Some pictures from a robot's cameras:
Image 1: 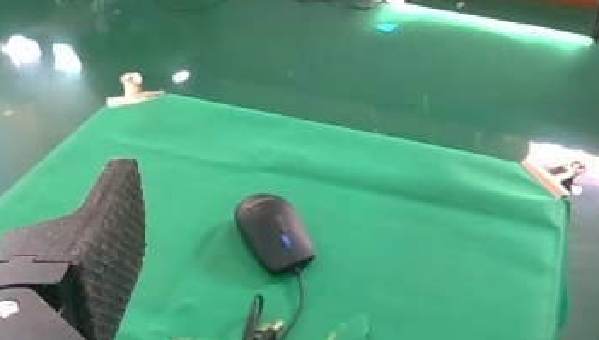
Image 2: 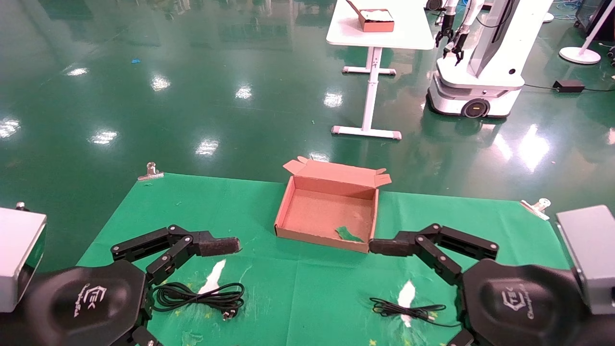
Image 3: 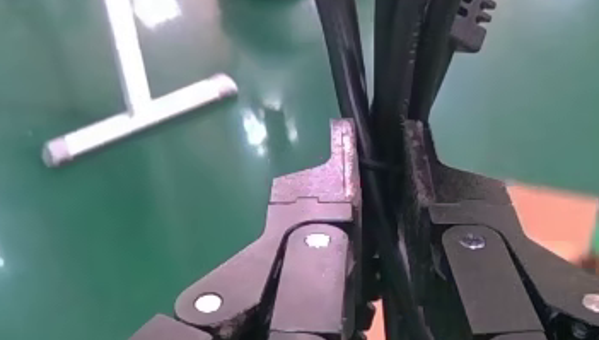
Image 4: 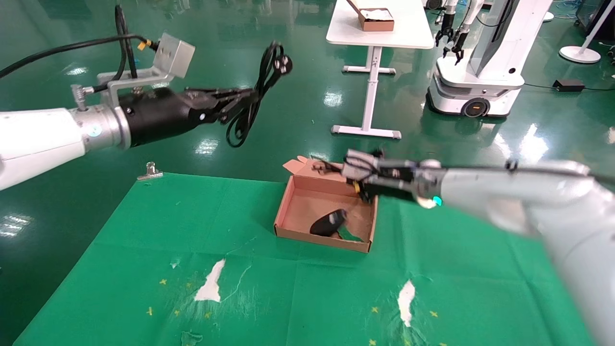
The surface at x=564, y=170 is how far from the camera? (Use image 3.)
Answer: 1775 millimeters
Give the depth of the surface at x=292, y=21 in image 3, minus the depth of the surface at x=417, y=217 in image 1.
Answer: 1424 millimeters
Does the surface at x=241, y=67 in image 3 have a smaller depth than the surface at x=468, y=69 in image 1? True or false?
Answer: true
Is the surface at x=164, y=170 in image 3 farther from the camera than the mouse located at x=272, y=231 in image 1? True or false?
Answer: true
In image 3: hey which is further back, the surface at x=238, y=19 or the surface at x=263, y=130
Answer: the surface at x=238, y=19
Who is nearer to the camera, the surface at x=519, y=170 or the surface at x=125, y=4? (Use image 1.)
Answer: the surface at x=519, y=170
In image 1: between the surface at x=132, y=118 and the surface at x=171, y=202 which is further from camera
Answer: the surface at x=132, y=118
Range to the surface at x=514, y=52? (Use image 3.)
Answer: 2100 millimeters
